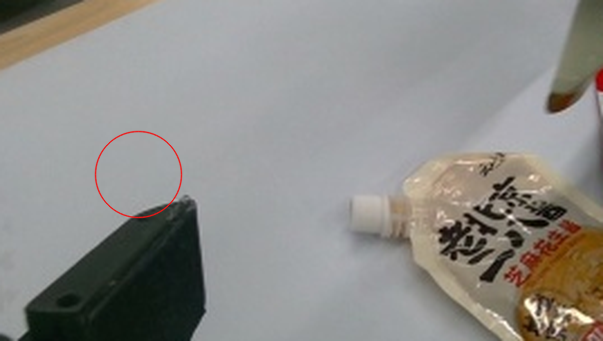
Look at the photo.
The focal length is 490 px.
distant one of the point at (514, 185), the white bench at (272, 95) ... The white bench at (272, 95).
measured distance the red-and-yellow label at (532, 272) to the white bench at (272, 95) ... 0.186 m.
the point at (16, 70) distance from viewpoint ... 0.357 m.
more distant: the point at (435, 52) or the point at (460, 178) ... The point at (435, 52).
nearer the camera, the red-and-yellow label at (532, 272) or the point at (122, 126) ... The red-and-yellow label at (532, 272).
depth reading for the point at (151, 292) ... 0.078 m.
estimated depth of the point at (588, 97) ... 0.273 m.
